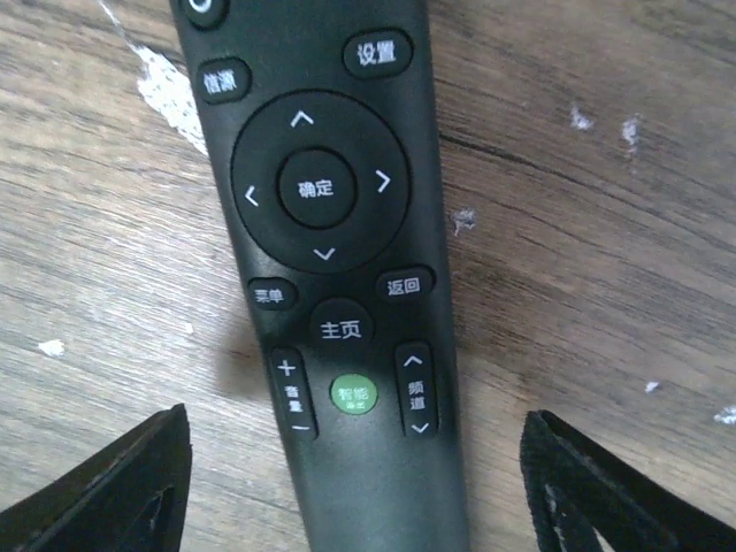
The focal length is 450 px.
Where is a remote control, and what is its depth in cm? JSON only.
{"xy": [315, 91], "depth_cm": 6.7}
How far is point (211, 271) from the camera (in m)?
0.098
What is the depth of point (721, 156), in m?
0.076
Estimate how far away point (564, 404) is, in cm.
9.8
